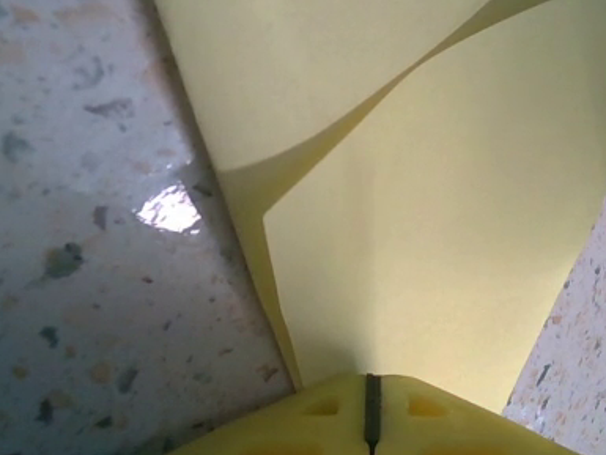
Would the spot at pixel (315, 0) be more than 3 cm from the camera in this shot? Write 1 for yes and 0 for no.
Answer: 1
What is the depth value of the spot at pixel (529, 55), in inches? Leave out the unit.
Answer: 4
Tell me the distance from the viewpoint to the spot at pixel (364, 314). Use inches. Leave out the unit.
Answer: 3
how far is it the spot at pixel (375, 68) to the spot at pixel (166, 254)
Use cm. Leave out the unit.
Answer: 3
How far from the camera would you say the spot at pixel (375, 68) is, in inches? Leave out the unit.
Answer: 3
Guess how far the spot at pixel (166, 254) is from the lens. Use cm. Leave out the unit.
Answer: 7
